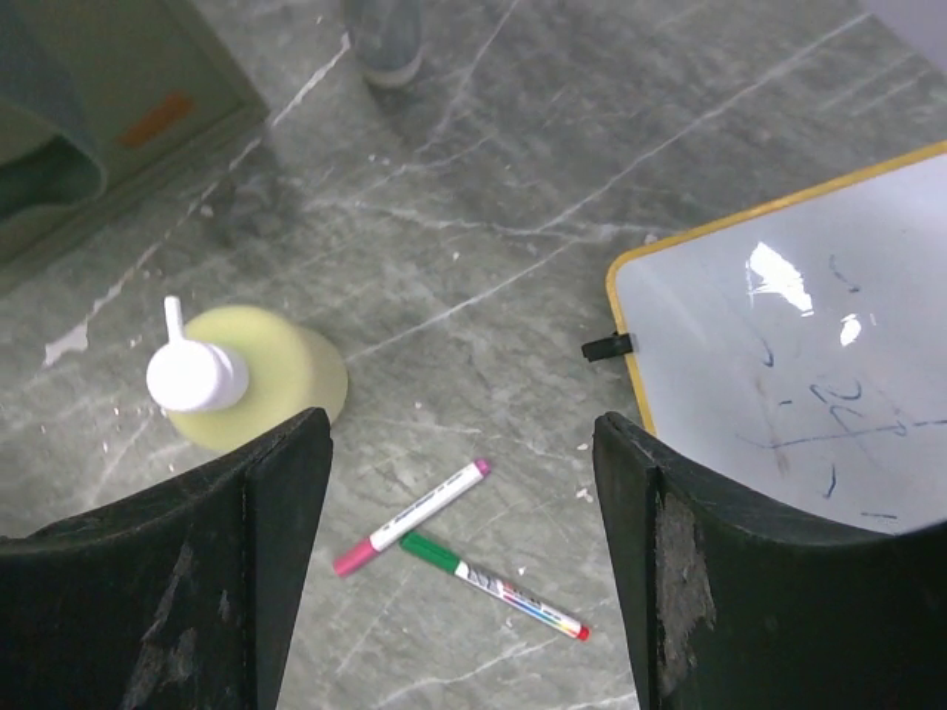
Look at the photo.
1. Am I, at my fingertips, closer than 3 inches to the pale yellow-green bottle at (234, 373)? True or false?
false
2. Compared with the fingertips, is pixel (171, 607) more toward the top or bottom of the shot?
bottom
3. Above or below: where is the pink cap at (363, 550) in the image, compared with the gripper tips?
below
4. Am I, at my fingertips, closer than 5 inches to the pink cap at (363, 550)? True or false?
false
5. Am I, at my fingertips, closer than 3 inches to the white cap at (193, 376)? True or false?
false
